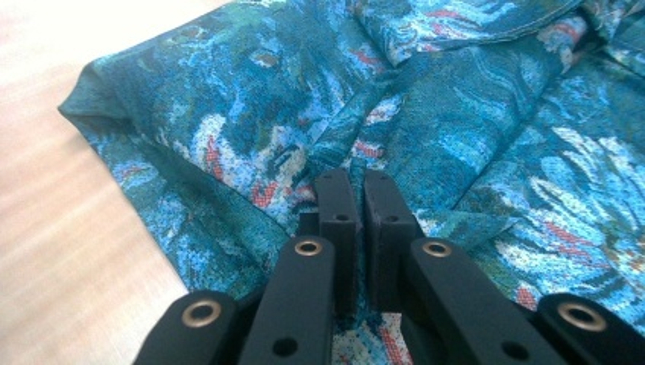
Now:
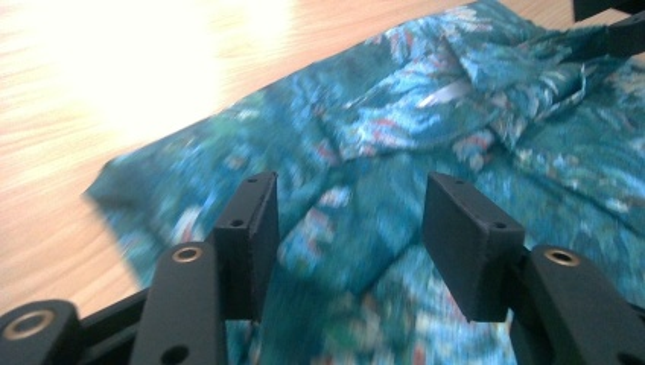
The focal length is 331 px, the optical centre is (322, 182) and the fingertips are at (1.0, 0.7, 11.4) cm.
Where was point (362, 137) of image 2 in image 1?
[418, 32]
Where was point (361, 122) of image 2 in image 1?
[413, 15]
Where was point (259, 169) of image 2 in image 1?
[294, 72]
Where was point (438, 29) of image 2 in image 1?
out of view
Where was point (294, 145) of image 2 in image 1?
[329, 48]
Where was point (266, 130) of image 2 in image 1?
[298, 22]
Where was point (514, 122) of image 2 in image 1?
[611, 6]
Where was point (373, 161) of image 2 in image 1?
[434, 61]
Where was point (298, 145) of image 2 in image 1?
[334, 49]
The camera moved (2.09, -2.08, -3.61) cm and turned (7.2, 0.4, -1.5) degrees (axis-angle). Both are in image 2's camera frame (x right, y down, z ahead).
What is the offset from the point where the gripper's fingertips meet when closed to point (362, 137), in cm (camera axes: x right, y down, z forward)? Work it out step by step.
In image 1: (418, 32)
Lens distortion: small
Without the rotation = (418, 32) rotated by (-7.2, -0.4, 1.5) degrees = (414, 82)
Disparity in y = 82 - 137 = -55 px
Pixels from centre = 82 - 182 = -100 px
Depth = (focal length * move down - pixels from centre * move ahead) / disparity = (331 * (-2.08) - (-100) * (-3.61)) / (-55) = (-688.48 - 361) / (-55) = -1049.48 / (-55) = 19.1 cm
Right of the camera = (x - centre x) * depth / focal length = (362 - 322) * 19.1 / 331 = 2.3 cm
Down from the camera = (y - centre y) * depth / focal length = (137 - 182) * 19.1 / 331 = -2.6 cm
Offset = (right, down, depth) - fingertips = (2.3, -2.6, 19.1) - (1.0, 0.7, 11.4) = (1.3, -3.3, 7.7) cm
Between the fingers? no
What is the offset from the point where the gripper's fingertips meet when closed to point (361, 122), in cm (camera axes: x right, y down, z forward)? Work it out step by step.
In image 1: (413, 15)
Lens distortion: small
Without the rotation = (413, 15) rotated by (-7.2, -0.4, 1.5) degrees = (409, 67)
Disparity in y = 67 - 122 = -55 px
Pixels from centre = 67 - 182 = -115 px
Depth = (focal length * move down - pixels from centre * move ahead) / disparity = (331 * (-2.08) - (-115) * (-3.61)) / (-55) = (-688.48 - 415.15) / (-55) = -1103.63 / (-55) = 20.1 cm
Right of the camera = (x - centre x) * depth / focal length = (361 - 322) * 20.1 / 331 = 2.4 cm
Down from the camera = (y - centre y) * depth / focal length = (122 - 182) * 20.1 / 331 = -3.6 cm
Offset = (right, down, depth) - fingertips = (2.4, -3.6, 20.1) - (1.0, 0.7, 11.4) = (1.4, -4.3, 8.7) cm
Between the fingers? no
